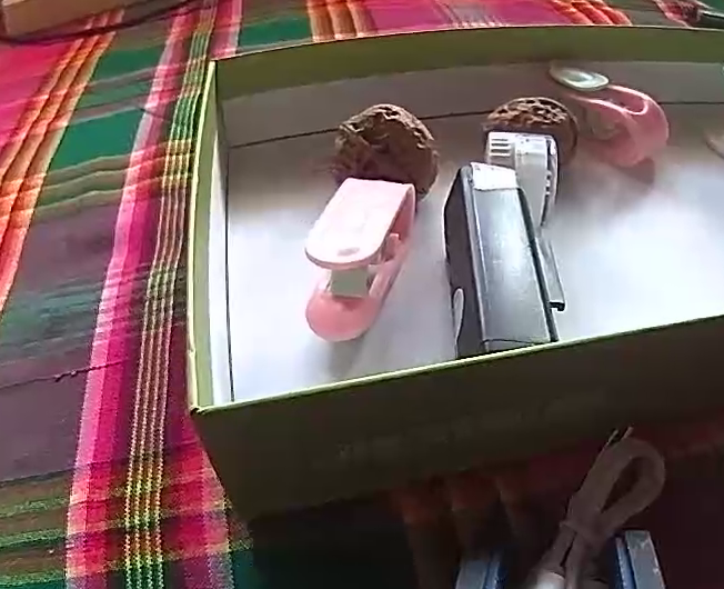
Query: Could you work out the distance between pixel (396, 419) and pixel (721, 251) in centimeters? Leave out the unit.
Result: 12.6
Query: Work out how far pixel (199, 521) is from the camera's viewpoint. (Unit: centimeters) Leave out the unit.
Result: 13.9
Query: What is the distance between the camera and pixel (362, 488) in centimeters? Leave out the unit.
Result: 13.3
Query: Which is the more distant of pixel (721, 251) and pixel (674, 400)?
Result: pixel (721, 251)
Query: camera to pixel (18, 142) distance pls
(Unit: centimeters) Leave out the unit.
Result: 27.0
